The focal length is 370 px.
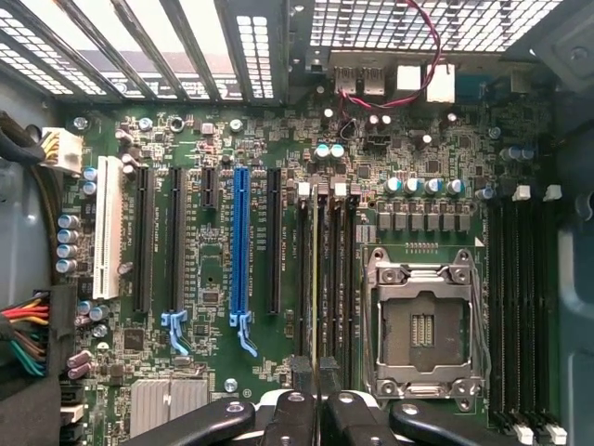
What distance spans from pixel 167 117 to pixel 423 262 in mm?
192

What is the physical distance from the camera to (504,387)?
0.233m

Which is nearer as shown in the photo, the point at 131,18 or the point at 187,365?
the point at 131,18

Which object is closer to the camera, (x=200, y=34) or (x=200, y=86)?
(x=200, y=34)

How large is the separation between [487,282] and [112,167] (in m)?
0.249

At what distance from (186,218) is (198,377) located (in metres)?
0.101

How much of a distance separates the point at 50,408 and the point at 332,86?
249 mm

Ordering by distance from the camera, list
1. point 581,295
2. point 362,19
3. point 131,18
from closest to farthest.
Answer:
1. point 131,18
2. point 362,19
3. point 581,295

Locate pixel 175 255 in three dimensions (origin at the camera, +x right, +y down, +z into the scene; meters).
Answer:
(-0.074, 0.018, 0.225)

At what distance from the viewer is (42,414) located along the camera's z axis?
189mm

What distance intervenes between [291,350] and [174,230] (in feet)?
0.347

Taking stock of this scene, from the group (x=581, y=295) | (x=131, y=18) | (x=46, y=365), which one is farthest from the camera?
(x=581, y=295)

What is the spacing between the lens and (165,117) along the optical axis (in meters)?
0.238

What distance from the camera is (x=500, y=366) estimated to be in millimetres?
231

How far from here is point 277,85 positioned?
0.210 meters

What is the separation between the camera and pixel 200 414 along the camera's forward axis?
9.2 cm

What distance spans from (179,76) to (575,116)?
0.789 ft

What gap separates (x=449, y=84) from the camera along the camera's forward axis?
0.213 metres

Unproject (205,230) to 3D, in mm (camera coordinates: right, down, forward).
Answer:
(-58, 2, 234)

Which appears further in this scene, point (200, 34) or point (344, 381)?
point (344, 381)

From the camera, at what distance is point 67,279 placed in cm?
23.0

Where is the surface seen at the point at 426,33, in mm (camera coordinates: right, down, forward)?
(68, -101, 190)

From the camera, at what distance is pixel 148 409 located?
21.9 cm
